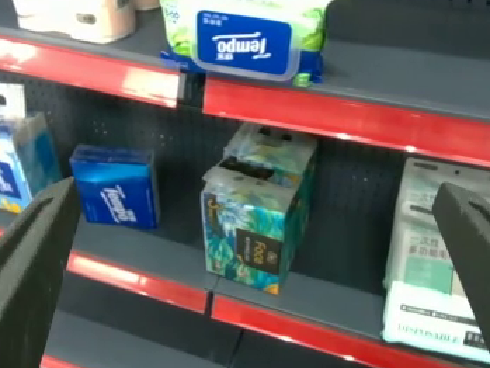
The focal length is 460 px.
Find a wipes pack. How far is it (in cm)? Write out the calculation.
Position in the image: (243, 18)
Edge pixels: (163, 11), (323, 36)
Span in pixels = sqrt((323 - 163)^2 + (36 - 11)^2) = 162 px
Actual span: about 15.6 cm
Depth = focal length * actual span / span in pixels = 460 * 15.6 / 162 = 44.3 cm
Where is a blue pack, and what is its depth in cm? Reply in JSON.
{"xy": [115, 176], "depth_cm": 78.2}
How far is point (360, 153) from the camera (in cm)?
80.9
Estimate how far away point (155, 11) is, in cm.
62.7
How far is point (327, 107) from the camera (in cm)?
45.8
